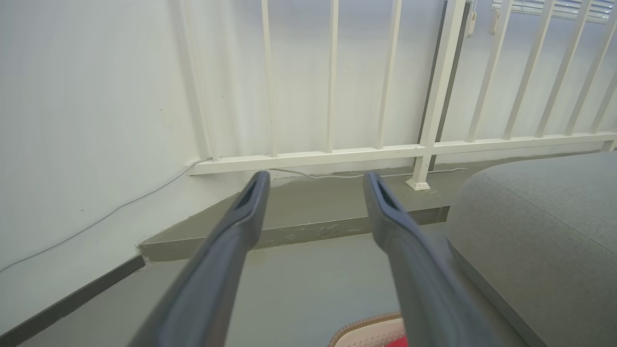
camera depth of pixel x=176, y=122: 26.2 in.
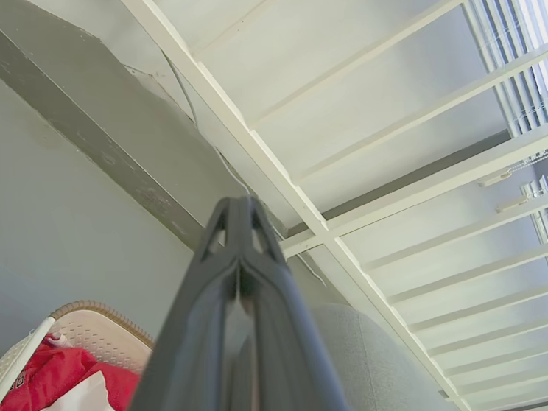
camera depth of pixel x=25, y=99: 23.0 in.
